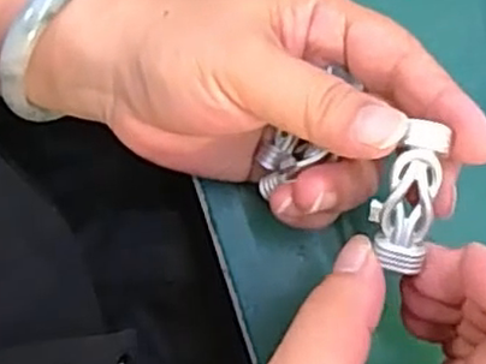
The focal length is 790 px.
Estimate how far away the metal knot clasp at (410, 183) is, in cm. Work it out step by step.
Edges: (424, 120), (389, 272)
Physical size: about 4.6 cm
Size in pixels = sqrt((424 - 389)^2 + (272 - 120)^2) = 156 px
Depth = focal length * physical size / size in pixels = 790 * 4.6 / 156 = 23.3 cm
